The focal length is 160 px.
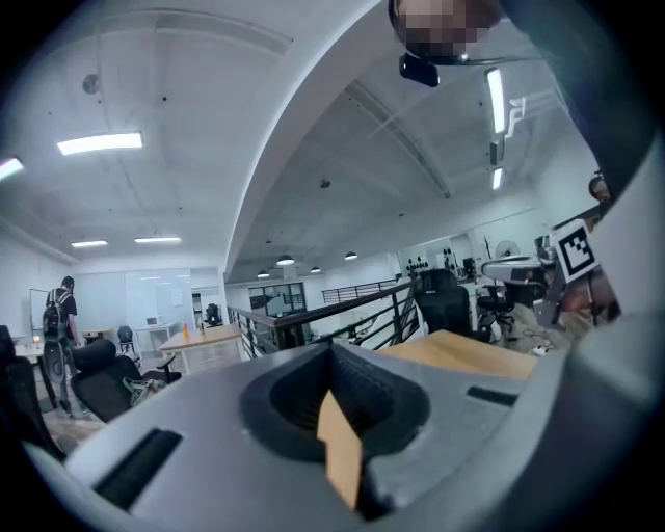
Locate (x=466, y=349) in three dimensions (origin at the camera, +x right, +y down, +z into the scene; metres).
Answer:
(0.633, 0.394, 0.554)

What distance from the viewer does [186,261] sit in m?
3.657

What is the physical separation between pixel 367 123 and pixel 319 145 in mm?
908

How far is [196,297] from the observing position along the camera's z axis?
163.87 inches

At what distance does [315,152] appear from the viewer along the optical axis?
2.498 metres

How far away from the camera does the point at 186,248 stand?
3.720 m

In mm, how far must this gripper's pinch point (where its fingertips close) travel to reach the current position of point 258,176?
1442

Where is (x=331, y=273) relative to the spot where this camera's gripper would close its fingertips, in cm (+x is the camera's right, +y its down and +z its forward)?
(-1.1, 25.2, 633.2)

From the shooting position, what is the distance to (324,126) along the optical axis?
1998 millimetres

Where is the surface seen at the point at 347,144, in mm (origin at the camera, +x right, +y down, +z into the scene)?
(284, -2229, 2440)

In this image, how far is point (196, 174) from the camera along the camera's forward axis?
2.185 metres

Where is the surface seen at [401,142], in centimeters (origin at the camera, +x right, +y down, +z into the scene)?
(125.8, -224.3, 226.4)

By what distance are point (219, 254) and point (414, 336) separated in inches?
219.80

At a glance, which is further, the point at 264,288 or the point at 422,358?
the point at 264,288

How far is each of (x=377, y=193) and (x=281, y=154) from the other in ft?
12.616

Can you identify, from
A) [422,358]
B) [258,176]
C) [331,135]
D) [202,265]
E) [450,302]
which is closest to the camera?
[422,358]

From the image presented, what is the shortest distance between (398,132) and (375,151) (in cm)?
63.3

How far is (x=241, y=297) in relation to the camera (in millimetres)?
5435

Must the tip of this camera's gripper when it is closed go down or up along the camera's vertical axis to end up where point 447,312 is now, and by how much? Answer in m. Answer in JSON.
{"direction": "down", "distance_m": 0.305}

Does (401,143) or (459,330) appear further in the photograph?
(401,143)

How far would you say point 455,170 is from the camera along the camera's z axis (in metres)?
3.126

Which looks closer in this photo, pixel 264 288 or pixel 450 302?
pixel 450 302

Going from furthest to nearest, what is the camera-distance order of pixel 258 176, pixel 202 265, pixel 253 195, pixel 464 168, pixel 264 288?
pixel 264 288 > pixel 202 265 > pixel 464 168 > pixel 253 195 > pixel 258 176

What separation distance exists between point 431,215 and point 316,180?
4.372 metres

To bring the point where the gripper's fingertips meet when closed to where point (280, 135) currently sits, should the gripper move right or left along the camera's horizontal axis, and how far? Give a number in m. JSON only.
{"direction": "left", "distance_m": 0.343}

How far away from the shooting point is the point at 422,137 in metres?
2.159

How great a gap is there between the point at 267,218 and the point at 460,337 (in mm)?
4820
